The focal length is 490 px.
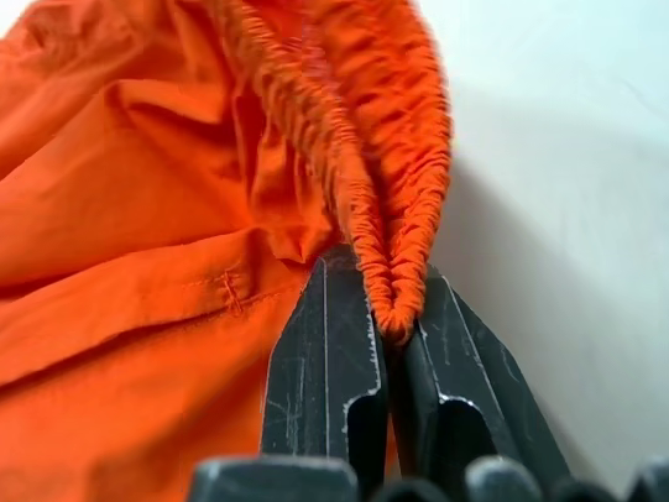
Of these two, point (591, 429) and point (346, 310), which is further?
point (591, 429)

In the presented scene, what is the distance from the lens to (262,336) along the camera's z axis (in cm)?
11.7

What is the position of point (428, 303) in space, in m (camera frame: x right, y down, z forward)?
(0.014, 0.007, 0.070)

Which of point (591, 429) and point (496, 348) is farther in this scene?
point (591, 429)

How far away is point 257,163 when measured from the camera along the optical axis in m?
0.13

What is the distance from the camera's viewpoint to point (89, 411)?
121 millimetres

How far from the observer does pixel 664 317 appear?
110mm

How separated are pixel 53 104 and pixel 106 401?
0.12 metres

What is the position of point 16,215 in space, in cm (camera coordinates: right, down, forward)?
(-9.8, -1.1, 15.0)

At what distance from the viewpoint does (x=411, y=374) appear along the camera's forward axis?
0.216ft

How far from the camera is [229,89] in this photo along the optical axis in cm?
14.4

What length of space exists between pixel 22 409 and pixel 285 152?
9.7cm

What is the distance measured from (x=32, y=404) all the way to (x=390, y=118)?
118 millimetres

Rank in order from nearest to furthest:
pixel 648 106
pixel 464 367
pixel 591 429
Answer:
pixel 464 367 < pixel 591 429 < pixel 648 106

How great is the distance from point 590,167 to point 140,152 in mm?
134

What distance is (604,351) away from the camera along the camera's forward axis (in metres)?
0.11

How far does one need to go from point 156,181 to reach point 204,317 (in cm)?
4.8

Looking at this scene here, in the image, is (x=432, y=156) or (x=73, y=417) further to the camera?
(x=73, y=417)

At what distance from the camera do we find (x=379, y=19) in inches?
3.62

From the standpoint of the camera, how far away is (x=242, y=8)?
0.311 feet

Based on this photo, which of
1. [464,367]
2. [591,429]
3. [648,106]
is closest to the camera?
[464,367]

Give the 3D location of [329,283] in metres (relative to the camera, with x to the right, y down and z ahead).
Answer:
(-0.001, 0.005, 0.073)

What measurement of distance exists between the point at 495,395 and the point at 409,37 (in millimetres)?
65
